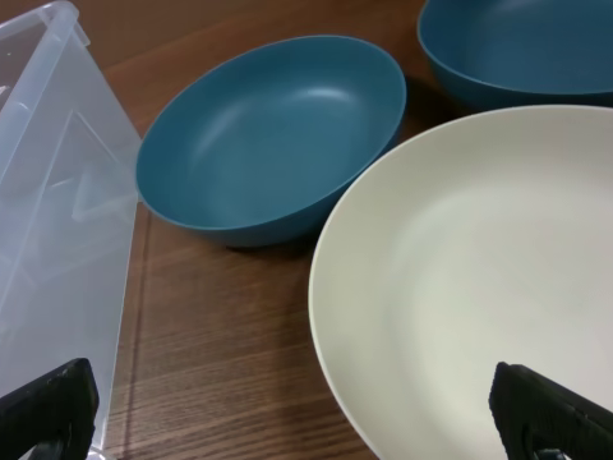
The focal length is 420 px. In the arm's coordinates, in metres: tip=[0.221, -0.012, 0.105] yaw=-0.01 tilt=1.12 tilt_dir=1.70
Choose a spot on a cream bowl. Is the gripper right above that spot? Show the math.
Cream bowl: at (538, 281)
Where the gripper would land: (358, 443)
Offset right in the picture ≈ 0.091 m
Offset up in the picture ≈ 0.079 m
Picture right, in the arm's axes = (cos(yaw), sin(yaw)) = (cos(-0.01), sin(-0.01)) = (1.000, -0.010)
Picture up, in the arm's axes = (-sin(yaw), cos(yaw)) = (0.010, 1.000)
Move = offset right × picture right + offset up × picture up = 0.091 × (1.000, -0.010) + 0.079 × (0.010, 1.000) = (0.092, 0.078) m
Goal = tip + move = (0.221, -0.012) + (0.092, 0.078) = (0.313, 0.066) m
Distance to move = √(0.092² + 0.078²) = 0.121 m
Lined up (within 0.02 m)? 0.121 ≥ 0.02, so no
